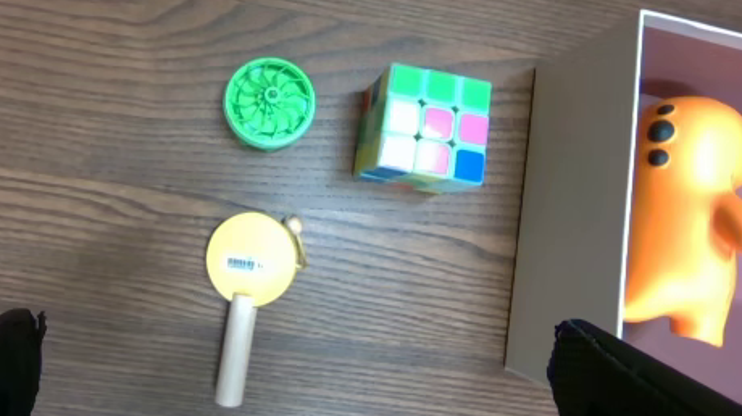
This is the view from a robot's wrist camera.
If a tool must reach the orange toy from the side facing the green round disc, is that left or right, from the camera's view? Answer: left
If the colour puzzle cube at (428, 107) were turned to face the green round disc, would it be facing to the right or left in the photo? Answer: left
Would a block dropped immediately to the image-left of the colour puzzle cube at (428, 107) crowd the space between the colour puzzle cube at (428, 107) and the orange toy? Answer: no
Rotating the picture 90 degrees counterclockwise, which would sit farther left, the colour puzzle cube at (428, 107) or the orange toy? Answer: the colour puzzle cube
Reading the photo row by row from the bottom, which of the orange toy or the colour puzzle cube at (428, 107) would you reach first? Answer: the orange toy
